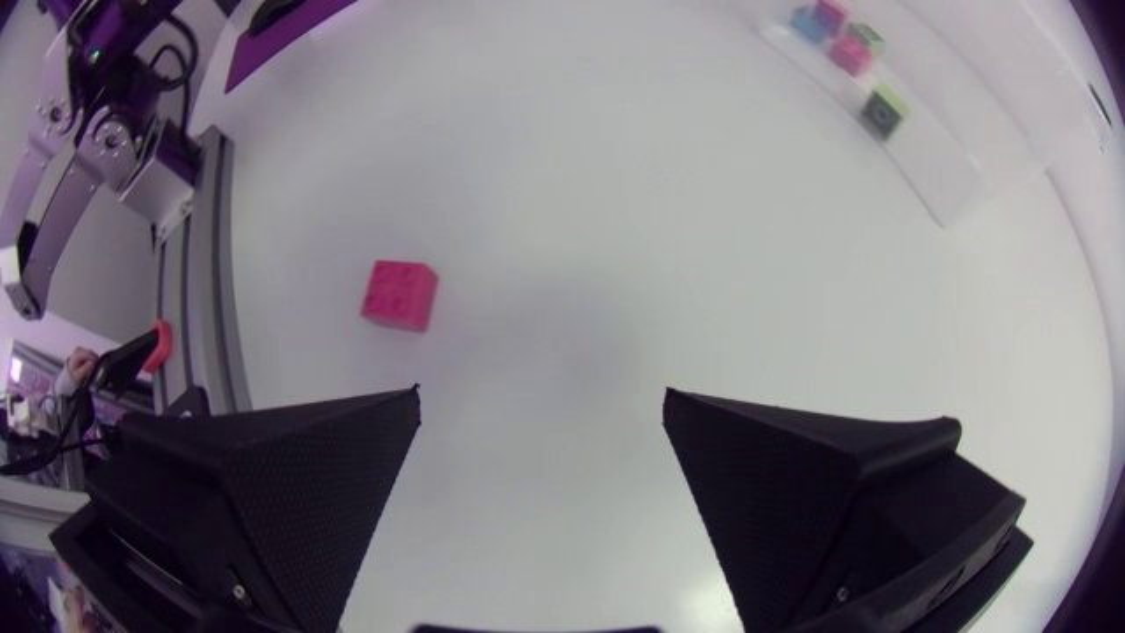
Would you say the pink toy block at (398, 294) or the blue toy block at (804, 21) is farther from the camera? The blue toy block is further away.
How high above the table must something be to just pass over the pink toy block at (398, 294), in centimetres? It reaches 1.7 cm.
